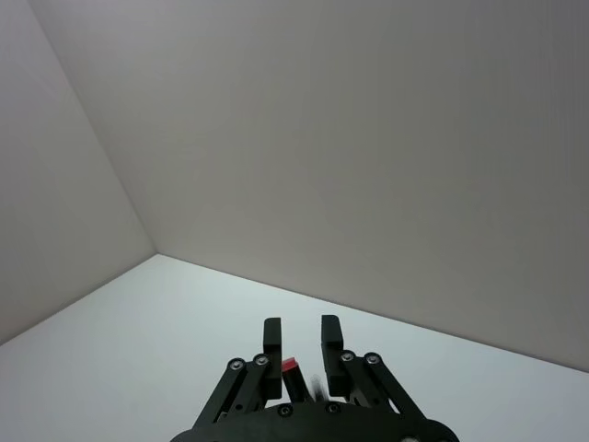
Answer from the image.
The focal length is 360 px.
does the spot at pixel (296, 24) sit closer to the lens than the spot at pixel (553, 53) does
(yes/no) no
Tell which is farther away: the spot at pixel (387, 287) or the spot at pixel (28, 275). the spot at pixel (28, 275)
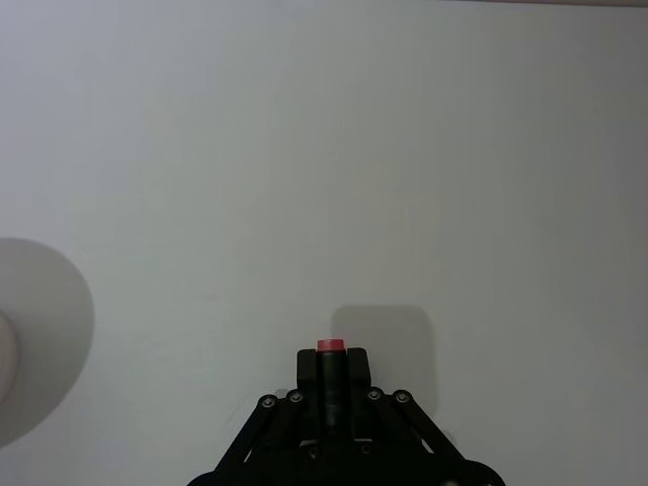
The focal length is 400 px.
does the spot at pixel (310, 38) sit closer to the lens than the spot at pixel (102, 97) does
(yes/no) no
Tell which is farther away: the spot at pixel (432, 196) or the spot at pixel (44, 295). the spot at pixel (432, 196)
